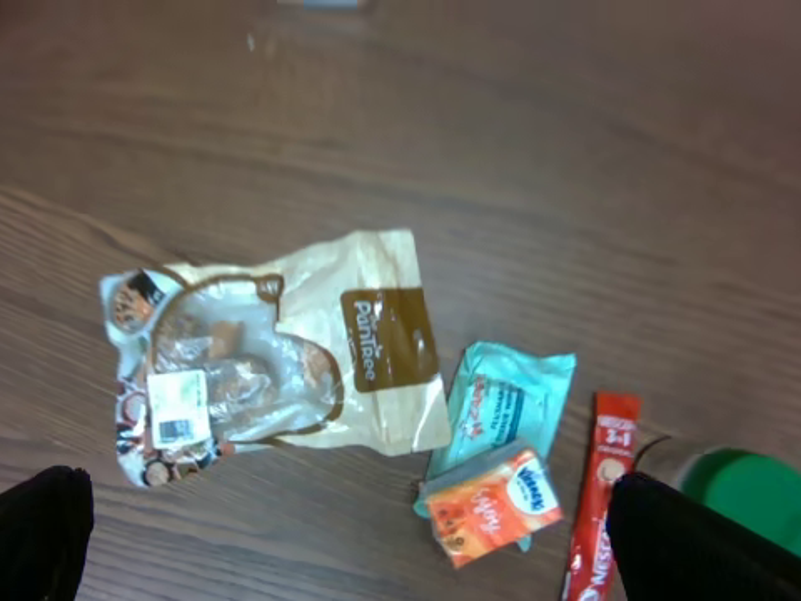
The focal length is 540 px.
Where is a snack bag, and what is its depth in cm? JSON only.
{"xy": [493, 499], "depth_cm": 32.7}
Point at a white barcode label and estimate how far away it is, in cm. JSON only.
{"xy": [177, 389], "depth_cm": 36.0}
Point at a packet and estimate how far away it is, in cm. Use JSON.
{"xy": [277, 351], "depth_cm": 37.2}
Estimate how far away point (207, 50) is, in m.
0.43
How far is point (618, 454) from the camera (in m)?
0.36
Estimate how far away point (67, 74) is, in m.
0.43
